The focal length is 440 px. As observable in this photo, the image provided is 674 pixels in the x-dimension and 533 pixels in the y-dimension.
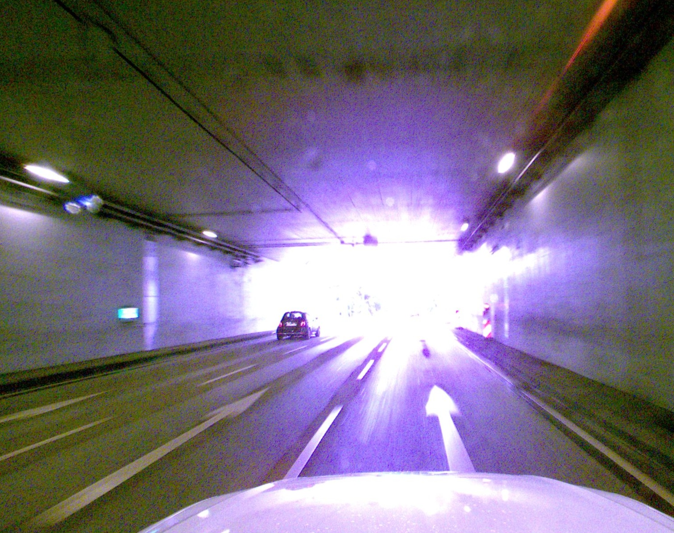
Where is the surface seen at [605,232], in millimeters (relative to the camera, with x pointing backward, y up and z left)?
(-6679, 555, -4440)

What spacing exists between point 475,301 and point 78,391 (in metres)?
16.9

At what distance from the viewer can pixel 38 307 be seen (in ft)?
40.1

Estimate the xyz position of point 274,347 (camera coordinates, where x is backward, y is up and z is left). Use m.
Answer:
(-18.01, -3.25, 2.35)

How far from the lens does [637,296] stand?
5.67 meters

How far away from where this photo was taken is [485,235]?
18.0 m

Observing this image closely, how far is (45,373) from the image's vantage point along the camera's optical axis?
11497mm

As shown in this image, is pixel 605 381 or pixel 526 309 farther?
pixel 526 309

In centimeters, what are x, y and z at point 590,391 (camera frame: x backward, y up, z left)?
(-598, -185, -383)

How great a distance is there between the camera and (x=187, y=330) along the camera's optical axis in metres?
19.3

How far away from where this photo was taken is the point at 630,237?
19.3ft

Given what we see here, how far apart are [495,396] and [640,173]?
3908 millimetres

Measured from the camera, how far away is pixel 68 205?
43.2ft

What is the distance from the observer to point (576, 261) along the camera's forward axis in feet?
26.2

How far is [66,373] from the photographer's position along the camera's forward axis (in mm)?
11261

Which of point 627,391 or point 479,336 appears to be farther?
point 479,336

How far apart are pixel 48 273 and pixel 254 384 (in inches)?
274

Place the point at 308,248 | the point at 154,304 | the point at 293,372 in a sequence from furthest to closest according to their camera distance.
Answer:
the point at 308,248 → the point at 154,304 → the point at 293,372

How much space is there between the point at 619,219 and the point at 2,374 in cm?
1307

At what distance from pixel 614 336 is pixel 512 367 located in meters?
3.41

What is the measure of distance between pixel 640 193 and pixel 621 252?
3.19ft

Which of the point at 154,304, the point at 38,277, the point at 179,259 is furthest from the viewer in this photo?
the point at 179,259
